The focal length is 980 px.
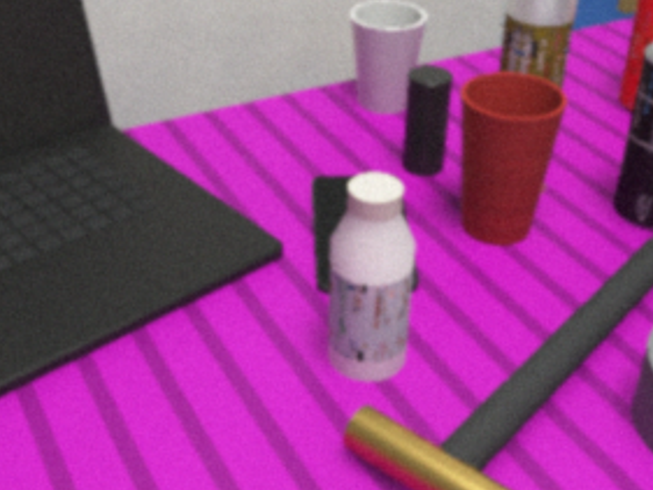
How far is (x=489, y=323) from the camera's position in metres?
0.63

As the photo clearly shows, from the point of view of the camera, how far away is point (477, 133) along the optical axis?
25.77 inches

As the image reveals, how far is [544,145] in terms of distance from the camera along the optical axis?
65.4 cm

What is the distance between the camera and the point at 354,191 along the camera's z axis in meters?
0.53

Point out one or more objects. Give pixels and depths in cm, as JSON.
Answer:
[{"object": "hammer", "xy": [505, 414], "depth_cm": 53.4}]

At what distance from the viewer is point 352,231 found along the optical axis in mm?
541

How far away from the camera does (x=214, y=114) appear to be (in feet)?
2.82

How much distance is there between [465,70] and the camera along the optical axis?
943 mm

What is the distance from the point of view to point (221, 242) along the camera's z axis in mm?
682

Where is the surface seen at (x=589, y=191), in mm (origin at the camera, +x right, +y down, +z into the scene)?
(206, -42, 767)

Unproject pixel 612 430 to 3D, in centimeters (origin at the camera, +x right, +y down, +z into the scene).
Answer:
(16.3, 10.5, 55.9)
